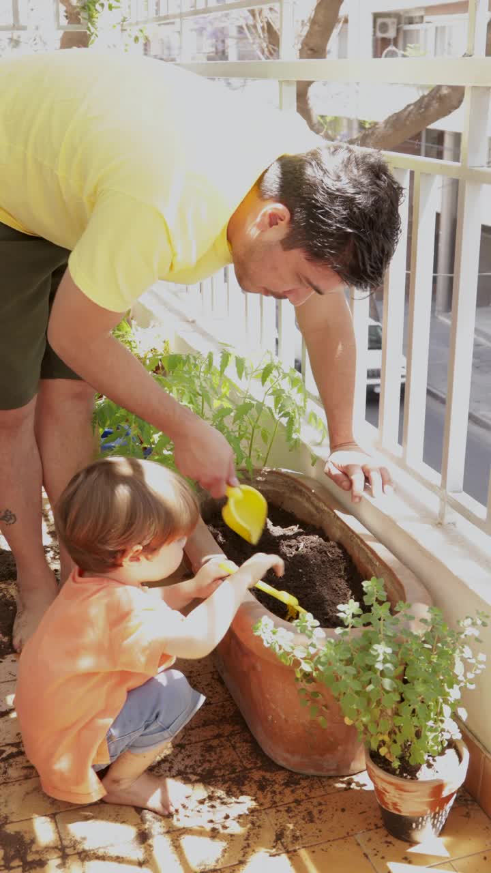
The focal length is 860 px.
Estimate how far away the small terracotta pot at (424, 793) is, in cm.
161.4
